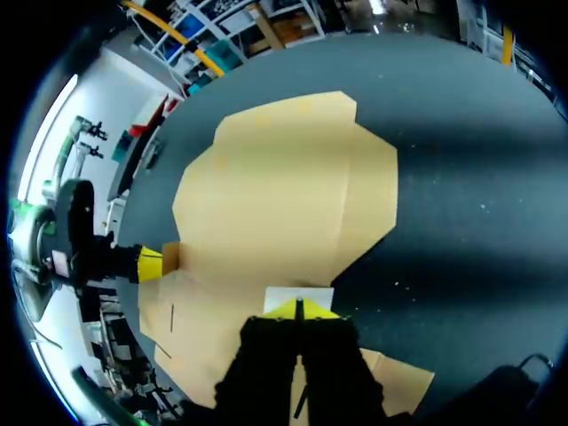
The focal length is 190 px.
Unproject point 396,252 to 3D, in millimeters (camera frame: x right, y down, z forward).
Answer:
(64, 16, 107)

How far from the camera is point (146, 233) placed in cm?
27.4

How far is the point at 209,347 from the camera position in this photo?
0.150m

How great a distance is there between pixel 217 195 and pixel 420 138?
204mm

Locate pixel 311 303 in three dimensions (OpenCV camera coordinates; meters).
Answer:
(0.009, 0.045, 0.104)

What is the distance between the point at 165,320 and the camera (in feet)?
0.628

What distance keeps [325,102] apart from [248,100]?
0.458 feet

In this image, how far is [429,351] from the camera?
3.10 inches

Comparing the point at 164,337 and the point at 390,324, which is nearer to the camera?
the point at 390,324

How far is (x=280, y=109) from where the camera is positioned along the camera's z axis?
0.603ft

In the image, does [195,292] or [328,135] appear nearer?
[328,135]

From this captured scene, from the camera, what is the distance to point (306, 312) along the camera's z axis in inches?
3.54

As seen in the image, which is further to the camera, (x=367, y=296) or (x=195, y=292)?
(x=195, y=292)

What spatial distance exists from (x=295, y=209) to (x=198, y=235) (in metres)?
0.121

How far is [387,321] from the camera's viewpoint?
0.098 m

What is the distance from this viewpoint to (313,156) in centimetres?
14.9

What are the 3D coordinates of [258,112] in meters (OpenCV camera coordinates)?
(-0.048, -0.146, 0.199)

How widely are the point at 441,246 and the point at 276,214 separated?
12.7 cm

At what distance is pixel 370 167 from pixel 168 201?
29.8cm

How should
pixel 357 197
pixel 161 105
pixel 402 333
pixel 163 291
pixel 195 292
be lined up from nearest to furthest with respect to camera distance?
1. pixel 402 333
2. pixel 357 197
3. pixel 195 292
4. pixel 163 291
5. pixel 161 105

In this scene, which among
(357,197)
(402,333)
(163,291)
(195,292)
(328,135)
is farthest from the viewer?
(163,291)

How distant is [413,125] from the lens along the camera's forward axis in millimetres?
119

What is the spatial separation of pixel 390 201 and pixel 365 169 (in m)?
0.031
